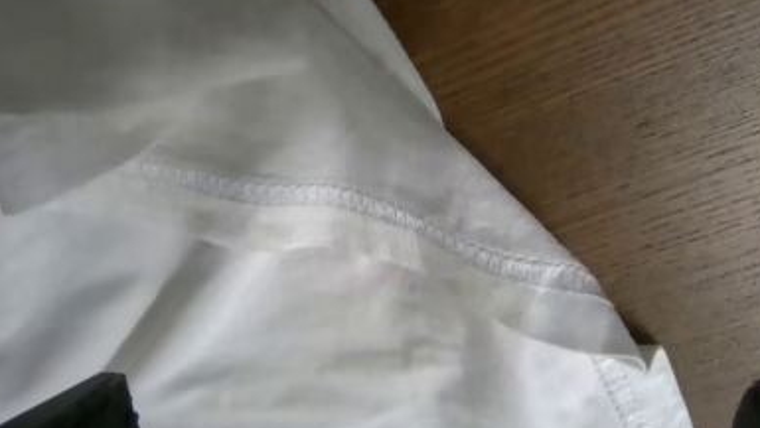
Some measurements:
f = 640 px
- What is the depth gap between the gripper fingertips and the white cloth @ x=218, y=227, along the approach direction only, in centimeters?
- 7.7 cm.
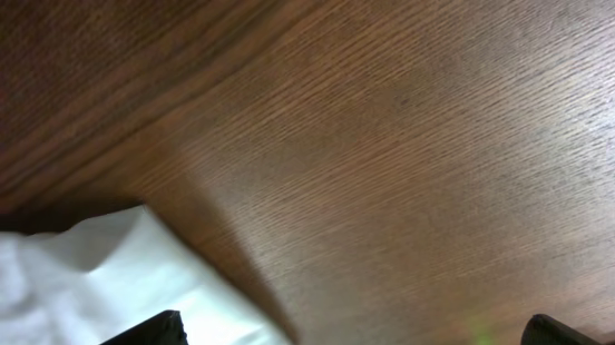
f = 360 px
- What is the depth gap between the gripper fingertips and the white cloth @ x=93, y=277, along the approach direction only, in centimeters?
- 13.3 cm.
